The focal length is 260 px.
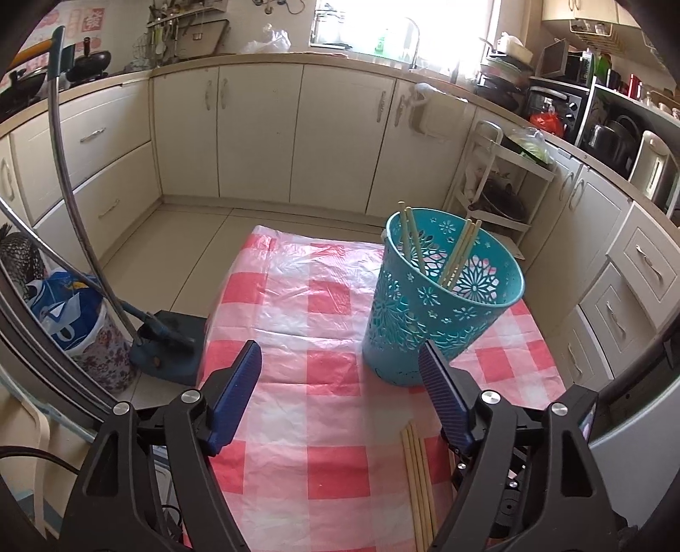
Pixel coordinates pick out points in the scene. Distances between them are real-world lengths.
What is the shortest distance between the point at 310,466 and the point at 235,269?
27.5cm

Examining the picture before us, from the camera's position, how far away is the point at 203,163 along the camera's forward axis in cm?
106.4

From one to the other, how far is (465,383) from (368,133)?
110.1 cm

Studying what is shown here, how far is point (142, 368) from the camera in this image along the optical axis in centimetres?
54.5

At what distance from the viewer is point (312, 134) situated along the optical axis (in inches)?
39.02

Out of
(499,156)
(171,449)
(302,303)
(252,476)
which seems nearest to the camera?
(171,449)

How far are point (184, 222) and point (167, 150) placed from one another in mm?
394

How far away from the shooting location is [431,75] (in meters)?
1.156

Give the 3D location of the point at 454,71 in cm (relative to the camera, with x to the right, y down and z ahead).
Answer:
(66.3, -116.2, 103.3)

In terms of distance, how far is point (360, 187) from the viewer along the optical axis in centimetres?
116.0

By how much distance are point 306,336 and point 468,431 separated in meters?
0.249

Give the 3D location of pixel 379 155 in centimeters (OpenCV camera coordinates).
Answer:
(18.0, -52.5, 104.2)

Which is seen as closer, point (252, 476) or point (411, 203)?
point (252, 476)

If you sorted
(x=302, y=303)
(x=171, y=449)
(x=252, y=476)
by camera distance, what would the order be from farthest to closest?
(x=302, y=303)
(x=252, y=476)
(x=171, y=449)

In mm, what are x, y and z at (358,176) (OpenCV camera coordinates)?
(91, -449, 1119)

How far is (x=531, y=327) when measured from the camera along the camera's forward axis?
14.04 inches

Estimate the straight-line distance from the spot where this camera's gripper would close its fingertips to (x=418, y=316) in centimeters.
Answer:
8.5

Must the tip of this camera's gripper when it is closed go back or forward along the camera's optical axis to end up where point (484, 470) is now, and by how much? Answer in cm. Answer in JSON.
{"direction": "back", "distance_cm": 8.7}

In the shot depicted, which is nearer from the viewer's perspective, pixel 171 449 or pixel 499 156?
pixel 171 449

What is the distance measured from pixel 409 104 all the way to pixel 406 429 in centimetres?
109.3

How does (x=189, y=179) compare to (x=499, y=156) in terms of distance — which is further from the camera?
(x=189, y=179)

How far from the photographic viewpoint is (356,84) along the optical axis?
83.2cm

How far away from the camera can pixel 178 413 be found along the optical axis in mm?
61

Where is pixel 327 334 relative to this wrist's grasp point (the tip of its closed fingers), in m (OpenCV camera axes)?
(-0.013, 0.035, 0.176)

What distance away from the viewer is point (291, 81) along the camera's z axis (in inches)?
32.45

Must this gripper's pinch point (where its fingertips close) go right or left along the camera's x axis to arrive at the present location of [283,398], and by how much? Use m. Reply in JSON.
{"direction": "left", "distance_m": 0.055}

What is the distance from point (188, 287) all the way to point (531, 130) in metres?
1.517
